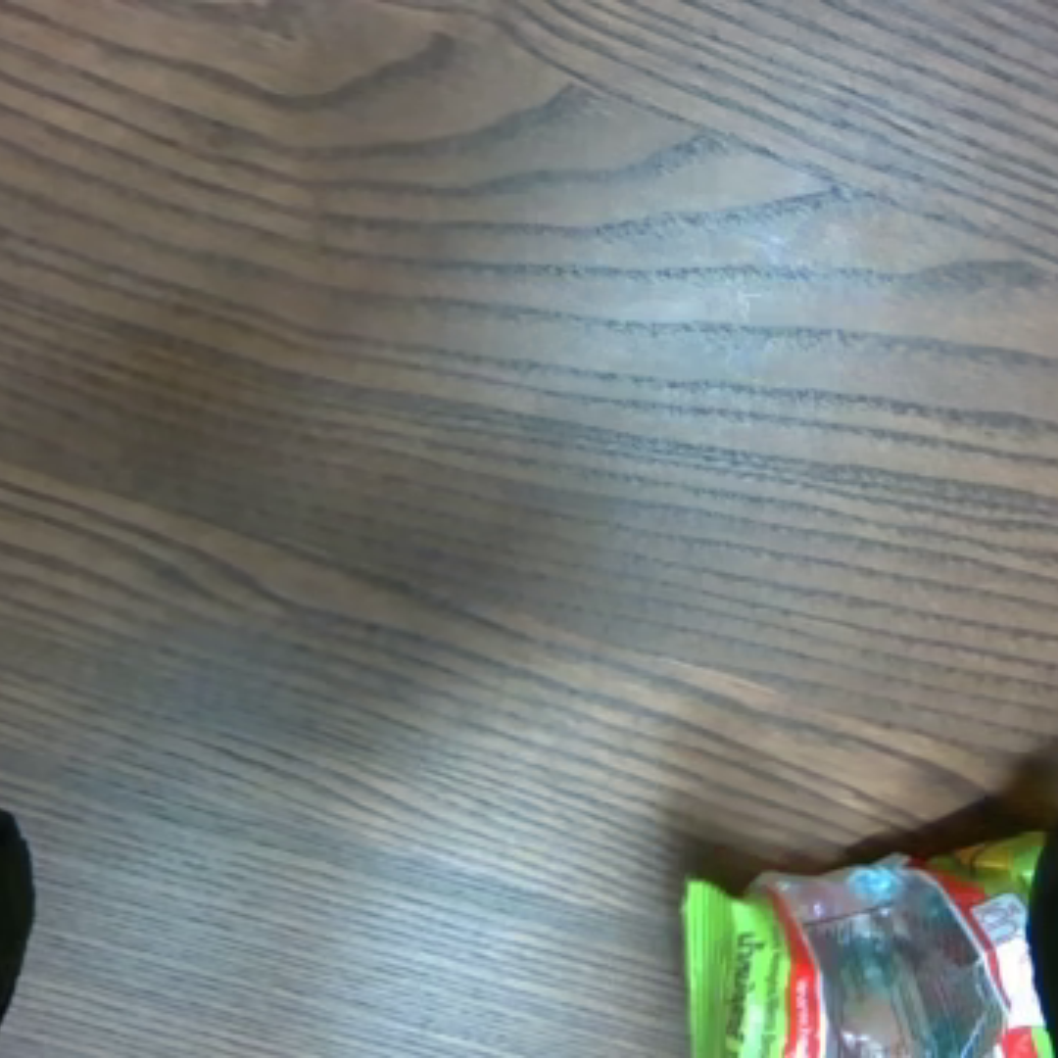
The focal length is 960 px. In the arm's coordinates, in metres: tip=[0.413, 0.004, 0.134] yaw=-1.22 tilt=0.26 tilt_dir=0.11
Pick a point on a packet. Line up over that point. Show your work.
Packet: pixel (862, 959)
Spot straight below the gripper: (478, 552)
Gap right in the image ≈ 0.094 m
Gap up in the image ≈ -0.098 m
Image right, in the arm's axes = (cos(yaw), sin(yaw)) = (cos(-1.22), sin(-1.22)) = (0.344, -0.939)
Image up, in the arm's axes = (-sin(yaw), cos(yaw)) = (0.939, 0.344)
Move = gap right × image right + gap up × image up = 0.094 × (0.344, -0.939) + (-0.098) × (0.939, 0.344) = (-0.060, -0.122) m
Goal = tip + move = (0.413, 0.004) + (-0.060, -0.122) = (0.353, -0.118) m
Distance to move = √((-0.060)² + (-0.122)²) = 0.136 m
Lined up to begin with (within 0.02 m)? 0.136 ≥ 0.02, so no
